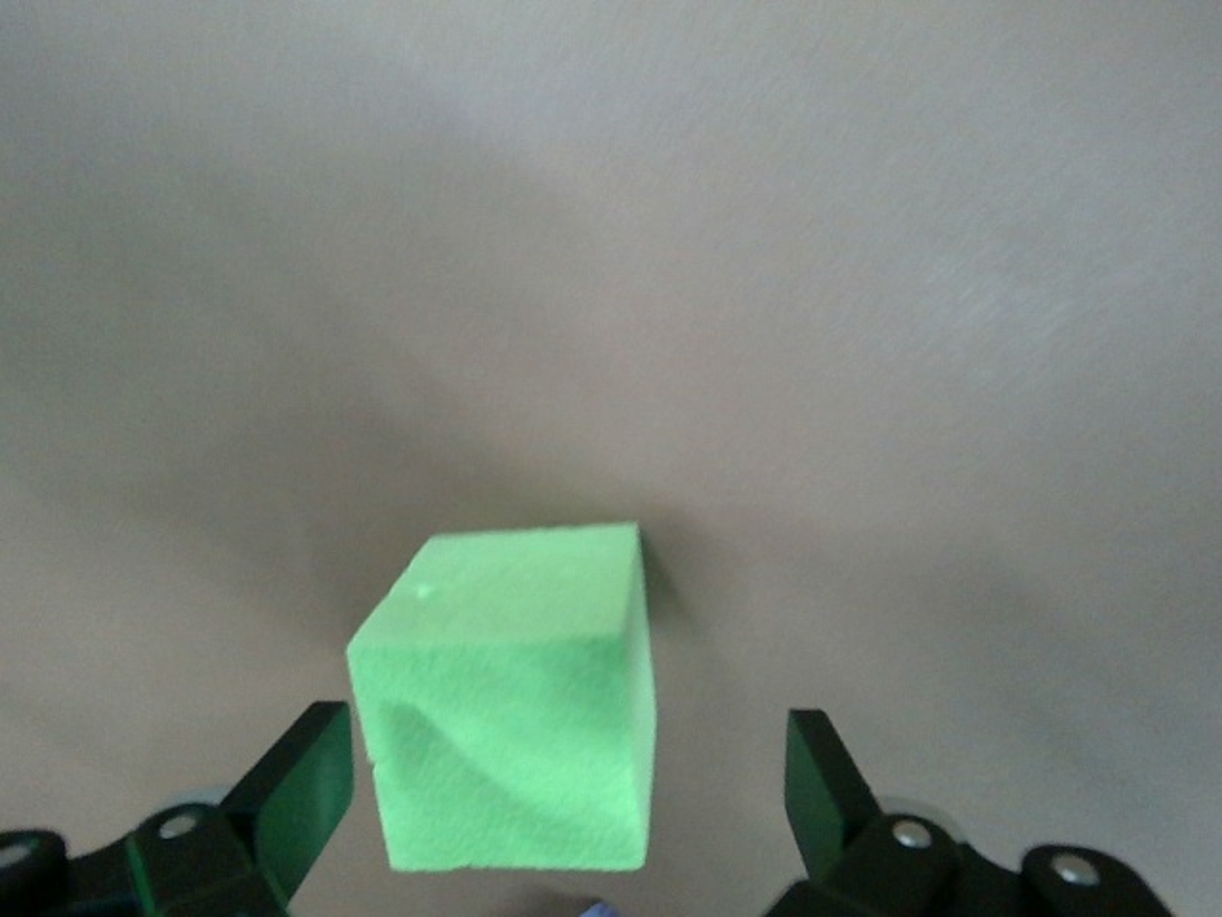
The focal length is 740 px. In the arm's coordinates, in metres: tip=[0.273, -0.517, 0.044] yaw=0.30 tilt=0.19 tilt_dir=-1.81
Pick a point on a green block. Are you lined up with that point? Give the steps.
Green block: at (503, 673)
Spot straight below the gripper: (570, 746)
Error right in the image ≈ -0.010 m
Error up in the image ≈ 0.024 m
Image right, in the arm's axes = (cos(yaw), sin(yaw)) = (cos(0.30), sin(0.30)) = (0.955, 0.296)
Image up, in the arm's axes = (-sin(yaw), cos(yaw)) = (-0.296, 0.955)
Move = error right × image right + error up × image up = -0.010 × (0.955, 0.296) + 0.024 × (-0.296, 0.955) = (-0.017, 0.020) m
Target = tip + move = (0.273, -0.517) + (-0.017, 0.020) = (0.256, -0.497) m
Distance to move = √((-0.017)² + 0.020²) = 0.026 m
Lined up (within 0.02 m)? 0.026 ≥ 0.02, so no
